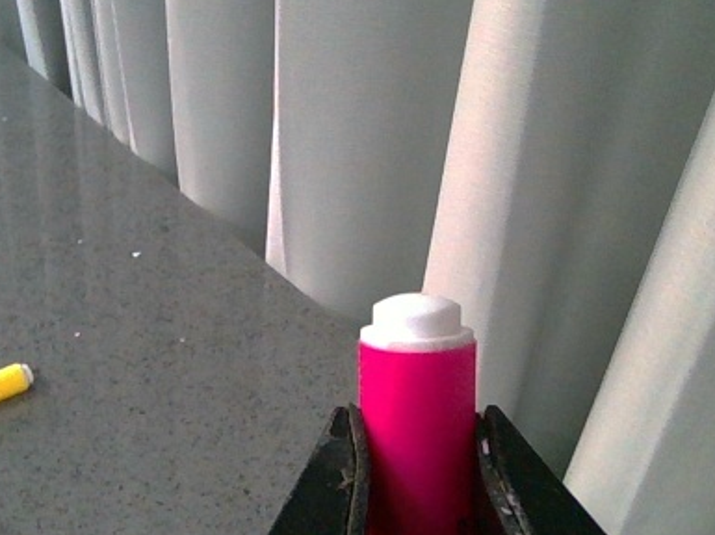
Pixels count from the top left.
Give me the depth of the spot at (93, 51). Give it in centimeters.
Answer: 64.5
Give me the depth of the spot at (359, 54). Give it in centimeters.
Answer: 40.1
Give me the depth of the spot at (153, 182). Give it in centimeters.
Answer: 61.0
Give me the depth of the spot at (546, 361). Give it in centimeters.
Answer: 41.9
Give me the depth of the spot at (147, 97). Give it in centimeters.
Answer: 59.7
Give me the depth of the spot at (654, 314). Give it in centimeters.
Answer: 30.7
